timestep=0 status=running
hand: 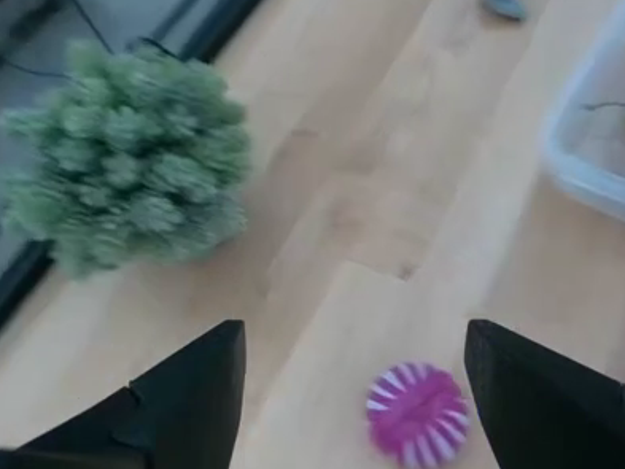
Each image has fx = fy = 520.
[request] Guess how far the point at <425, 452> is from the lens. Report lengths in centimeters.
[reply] Roughly 25.3 centimetres.
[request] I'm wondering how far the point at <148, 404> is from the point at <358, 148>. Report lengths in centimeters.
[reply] 34.4 centimetres or so.
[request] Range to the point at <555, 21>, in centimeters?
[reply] The depth is 42.2 centimetres.
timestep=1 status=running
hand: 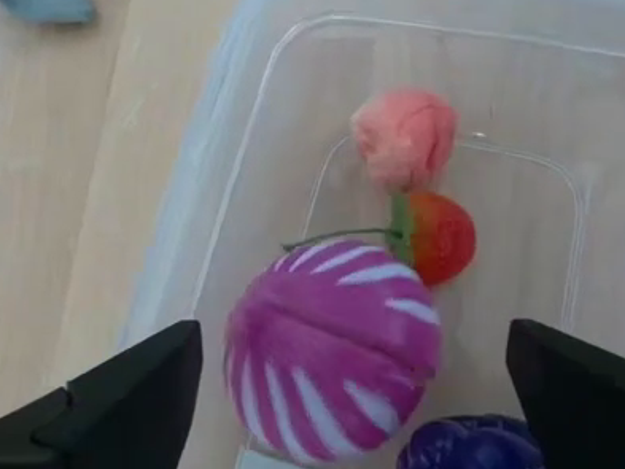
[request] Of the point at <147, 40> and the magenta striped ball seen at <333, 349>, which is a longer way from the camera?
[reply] The point at <147, 40> sits farther back.
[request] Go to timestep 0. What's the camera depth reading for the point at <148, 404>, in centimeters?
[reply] Around 6.7 centimetres.
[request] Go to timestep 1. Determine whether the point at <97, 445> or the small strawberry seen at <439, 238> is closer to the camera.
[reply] The point at <97, 445> is closer to the camera.
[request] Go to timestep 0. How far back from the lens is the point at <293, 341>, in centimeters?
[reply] Looks like 32.8 centimetres.
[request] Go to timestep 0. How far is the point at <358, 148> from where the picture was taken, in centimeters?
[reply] 39.5 centimetres.
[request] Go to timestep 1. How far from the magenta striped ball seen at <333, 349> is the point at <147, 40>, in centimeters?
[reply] That's roughly 14.2 centimetres.
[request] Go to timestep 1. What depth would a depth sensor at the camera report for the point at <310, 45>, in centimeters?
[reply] Its depth is about 17.9 centimetres.
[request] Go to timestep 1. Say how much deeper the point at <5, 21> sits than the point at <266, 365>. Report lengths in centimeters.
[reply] About 9.2 centimetres.
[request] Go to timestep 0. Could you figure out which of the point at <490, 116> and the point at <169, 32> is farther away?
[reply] The point at <169, 32> sits farther back.
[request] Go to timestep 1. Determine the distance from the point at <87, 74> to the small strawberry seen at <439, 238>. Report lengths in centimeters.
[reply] Somewhere around 14.0 centimetres.
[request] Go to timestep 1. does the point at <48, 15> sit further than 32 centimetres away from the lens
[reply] No.
